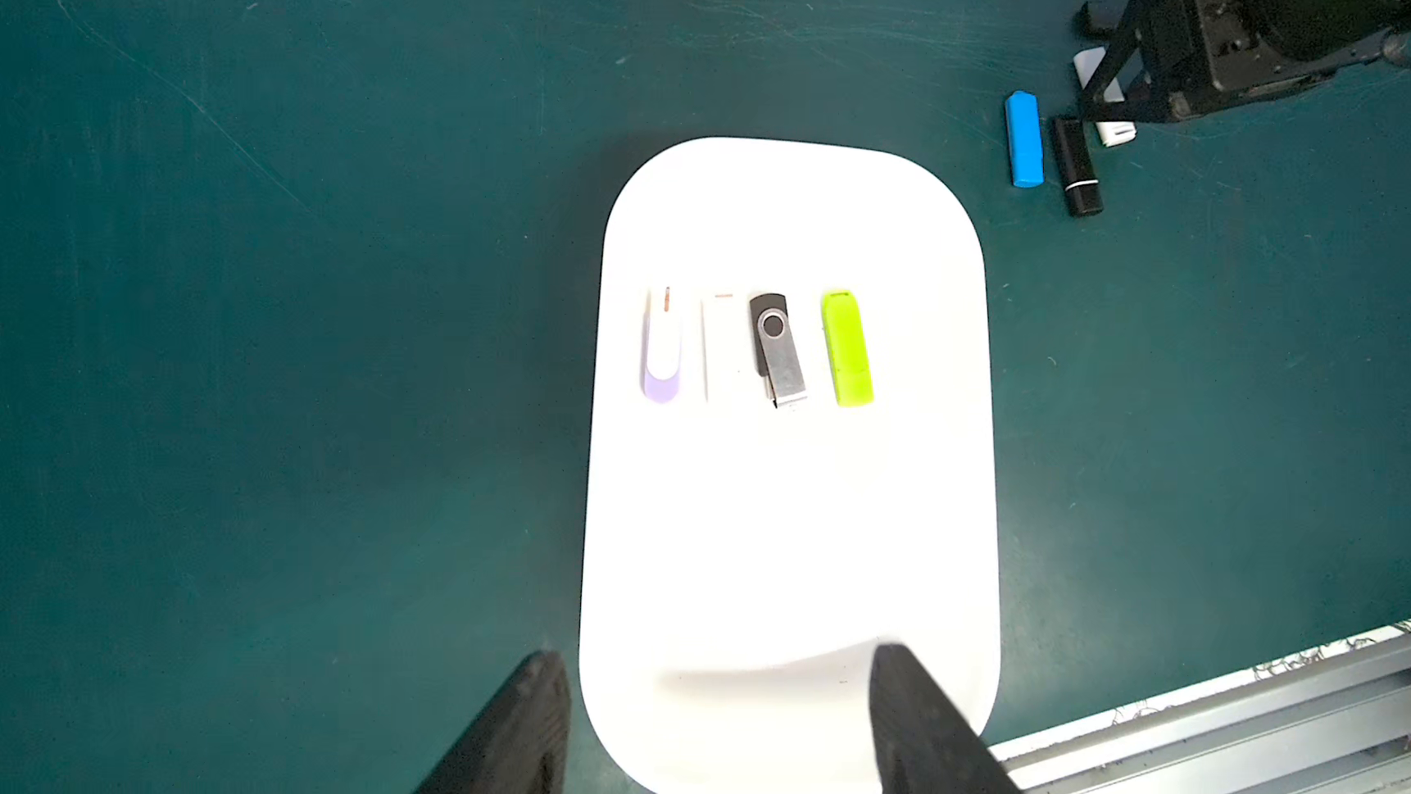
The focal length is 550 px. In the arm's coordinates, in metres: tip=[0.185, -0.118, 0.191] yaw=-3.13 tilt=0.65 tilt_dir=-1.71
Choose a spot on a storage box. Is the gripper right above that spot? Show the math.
Storage box: at (795, 579)
Spot straight below the gripper: (682, 501)
Error right in the image ≈ 0.056 m
Error up in the image ≈ -0.037 m
Image right, in the arm's axes = (cos(yaw), sin(yaw)) = (cos(-3.13), sin(-3.13)) = (-1.000, -0.012)
Image up, in the arm's axes = (-sin(yaw), cos(yaw)) = (0.012, -1.000)
Move = error right × image right + error up × image up = 0.056 × (-1.000, -0.012) + (-0.037) × (0.012, -1.000) = (-0.056, 0.036) m
Target = tip + move = (0.185, -0.118) + (-0.056, 0.036) = (0.129, -0.082) m
Distance to move = √((-0.056)² + 0.036²) = 0.067 m
Lined up (within 0.02 m)? 0.067 ≥ 0.02, so no
